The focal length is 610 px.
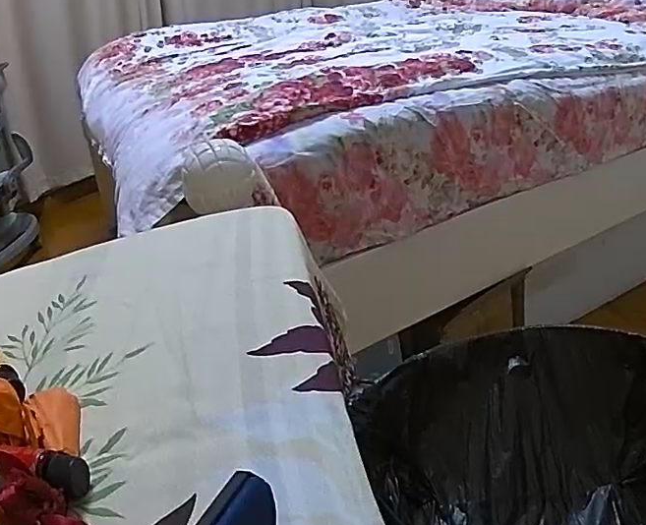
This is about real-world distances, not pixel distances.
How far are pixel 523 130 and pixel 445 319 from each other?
368 millimetres

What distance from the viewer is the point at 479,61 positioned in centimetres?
102.6

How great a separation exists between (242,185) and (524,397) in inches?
17.72

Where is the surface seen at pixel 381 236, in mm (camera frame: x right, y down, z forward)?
(89, -39, 914)

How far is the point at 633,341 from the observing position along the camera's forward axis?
385mm

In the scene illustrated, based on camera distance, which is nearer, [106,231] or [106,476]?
[106,476]

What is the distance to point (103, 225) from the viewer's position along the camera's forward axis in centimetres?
250.2

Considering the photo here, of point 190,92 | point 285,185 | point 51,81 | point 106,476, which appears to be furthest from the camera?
point 51,81

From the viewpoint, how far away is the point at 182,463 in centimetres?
27.2

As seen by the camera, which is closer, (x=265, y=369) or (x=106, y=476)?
(x=106, y=476)

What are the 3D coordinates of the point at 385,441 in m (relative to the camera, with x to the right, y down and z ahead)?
(0.038, 0.115, 0.378)

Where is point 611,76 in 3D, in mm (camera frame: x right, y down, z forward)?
(546, -384, 1060)

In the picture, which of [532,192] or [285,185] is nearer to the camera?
[285,185]

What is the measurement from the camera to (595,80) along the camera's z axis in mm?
1035

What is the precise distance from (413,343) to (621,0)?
4.550 ft

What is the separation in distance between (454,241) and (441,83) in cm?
26.5

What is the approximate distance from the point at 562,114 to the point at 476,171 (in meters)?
0.216

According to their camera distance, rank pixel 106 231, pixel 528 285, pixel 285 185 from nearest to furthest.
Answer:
1. pixel 285 185
2. pixel 528 285
3. pixel 106 231

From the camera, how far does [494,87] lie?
3.114 feet

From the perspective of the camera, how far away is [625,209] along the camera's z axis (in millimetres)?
1199

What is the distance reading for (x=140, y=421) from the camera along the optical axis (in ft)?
0.996

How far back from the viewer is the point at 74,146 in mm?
2833

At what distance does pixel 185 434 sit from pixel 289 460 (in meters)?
0.060
